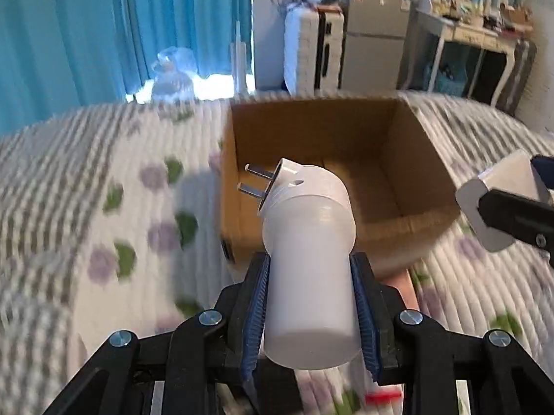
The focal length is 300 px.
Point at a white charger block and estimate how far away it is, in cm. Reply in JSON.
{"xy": [307, 213], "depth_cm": 12.7}
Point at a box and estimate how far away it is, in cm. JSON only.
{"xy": [375, 144], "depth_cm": 42.2}
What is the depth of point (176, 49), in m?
1.720
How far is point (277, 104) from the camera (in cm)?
34.4
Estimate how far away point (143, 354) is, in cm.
6.6
